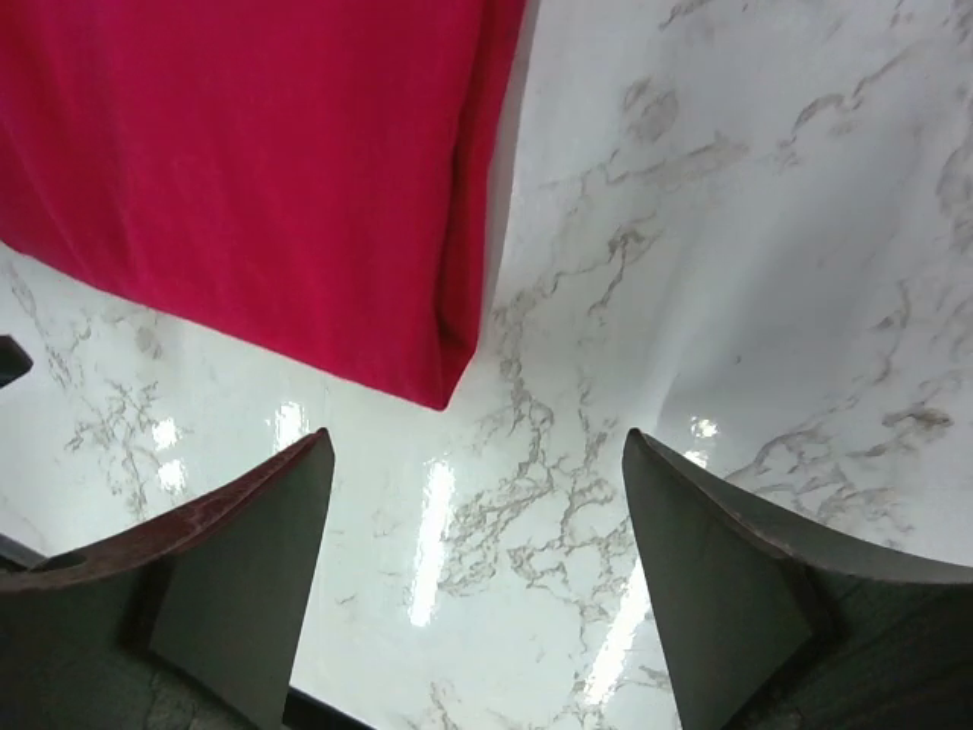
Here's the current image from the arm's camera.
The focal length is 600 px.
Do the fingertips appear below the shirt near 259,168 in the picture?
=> Yes.
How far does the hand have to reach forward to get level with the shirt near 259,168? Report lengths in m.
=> 0.067 meters along the approach axis.
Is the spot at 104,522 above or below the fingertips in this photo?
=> In the photo, the spot at 104,522 is below the fingertips.
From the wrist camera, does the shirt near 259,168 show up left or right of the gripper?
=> Left, no doubt.
